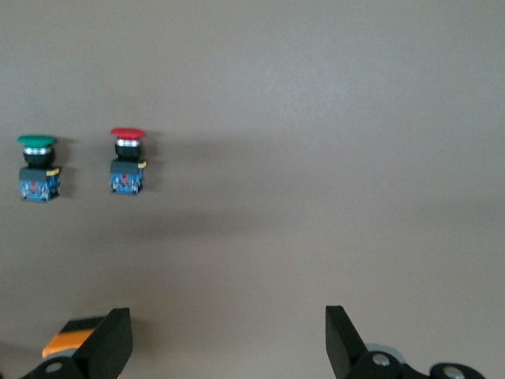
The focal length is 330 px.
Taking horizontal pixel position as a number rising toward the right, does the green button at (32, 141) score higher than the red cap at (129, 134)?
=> no
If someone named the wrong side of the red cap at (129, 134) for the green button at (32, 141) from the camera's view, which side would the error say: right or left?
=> right
